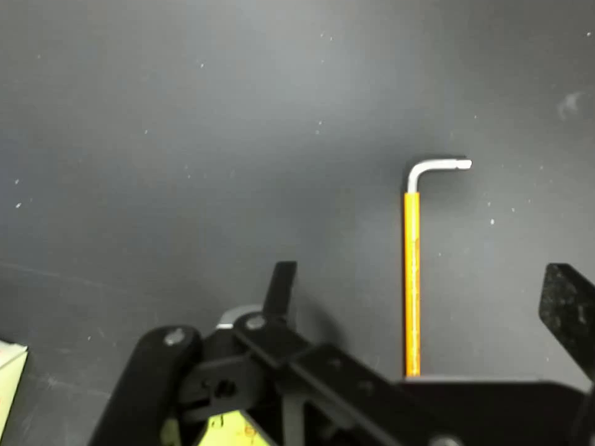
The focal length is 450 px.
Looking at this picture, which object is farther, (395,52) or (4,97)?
(4,97)

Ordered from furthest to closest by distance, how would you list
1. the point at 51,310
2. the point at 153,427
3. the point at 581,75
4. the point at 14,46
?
the point at 51,310 → the point at 14,46 → the point at 581,75 → the point at 153,427

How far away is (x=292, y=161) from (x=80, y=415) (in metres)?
0.205

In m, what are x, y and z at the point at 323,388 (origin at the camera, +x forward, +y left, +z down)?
(0.084, -0.005, 0.031)

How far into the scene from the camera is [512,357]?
0.260 metres

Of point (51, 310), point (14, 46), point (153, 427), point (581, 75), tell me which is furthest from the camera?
point (51, 310)

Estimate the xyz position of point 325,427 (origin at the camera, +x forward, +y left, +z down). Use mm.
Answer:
(100, -6, 45)

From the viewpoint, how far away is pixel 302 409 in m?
0.096

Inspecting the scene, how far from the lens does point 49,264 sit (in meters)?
0.275

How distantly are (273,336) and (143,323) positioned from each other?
189 millimetres

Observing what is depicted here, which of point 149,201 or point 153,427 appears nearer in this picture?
point 153,427

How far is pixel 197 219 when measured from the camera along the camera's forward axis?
10.27 inches

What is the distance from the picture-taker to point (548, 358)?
25.8 cm

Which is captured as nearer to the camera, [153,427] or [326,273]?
[153,427]

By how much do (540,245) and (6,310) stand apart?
31.1 centimetres

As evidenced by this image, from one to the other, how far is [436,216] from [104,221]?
186 millimetres

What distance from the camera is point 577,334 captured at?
13.1cm

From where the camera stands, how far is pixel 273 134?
247mm

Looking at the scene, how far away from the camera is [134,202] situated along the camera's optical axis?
10.33 inches

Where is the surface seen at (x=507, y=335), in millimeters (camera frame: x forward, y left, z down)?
(257, -124, 66)

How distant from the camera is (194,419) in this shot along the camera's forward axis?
11.2 cm

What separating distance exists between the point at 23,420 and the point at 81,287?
0.322 feet

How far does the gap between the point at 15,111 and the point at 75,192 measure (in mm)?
52
